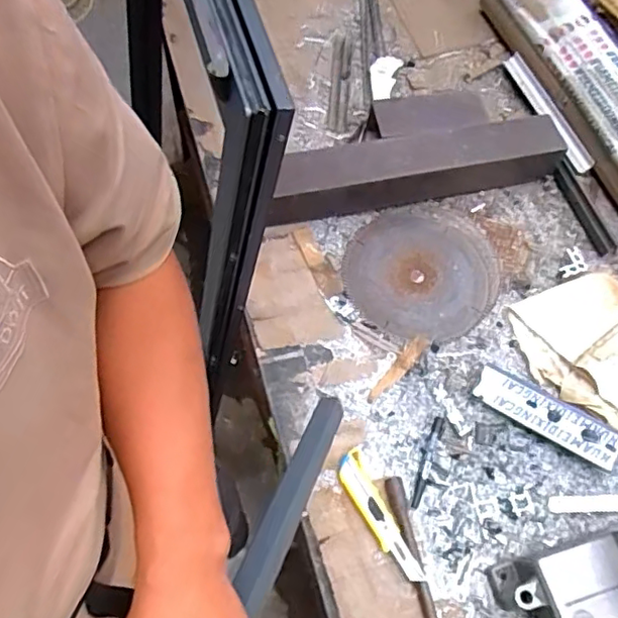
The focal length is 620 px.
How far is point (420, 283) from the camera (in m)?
1.012
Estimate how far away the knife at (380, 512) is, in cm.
81.8
